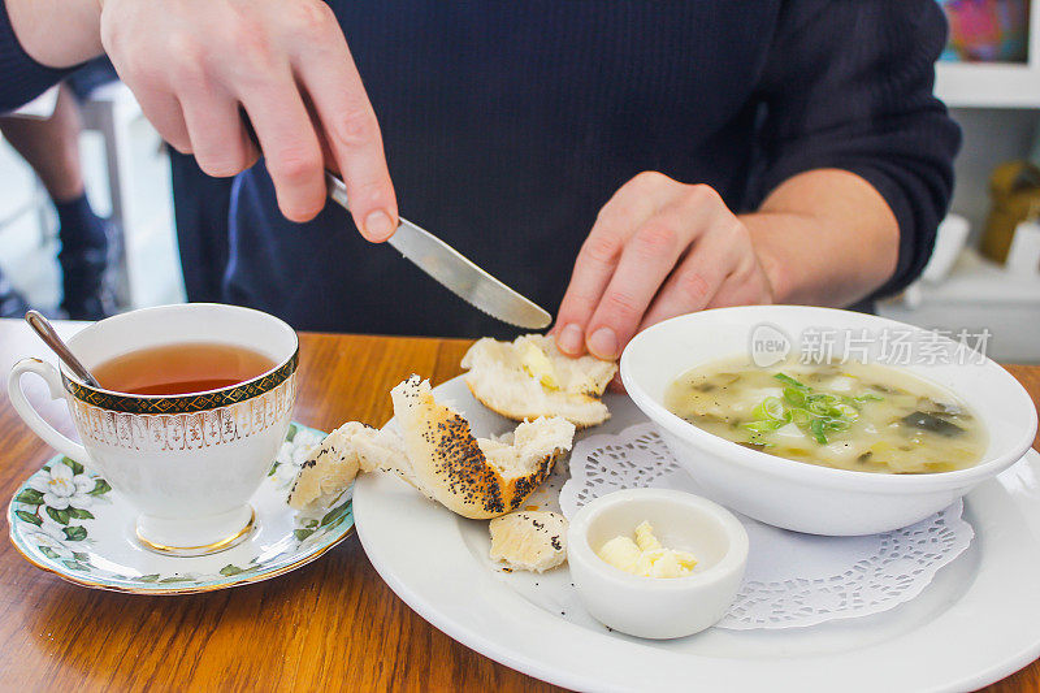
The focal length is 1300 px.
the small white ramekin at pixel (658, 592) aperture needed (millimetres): 62
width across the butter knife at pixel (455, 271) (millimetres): 16
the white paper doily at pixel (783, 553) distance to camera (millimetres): 500
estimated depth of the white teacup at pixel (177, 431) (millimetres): 465
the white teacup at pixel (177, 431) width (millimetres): 93
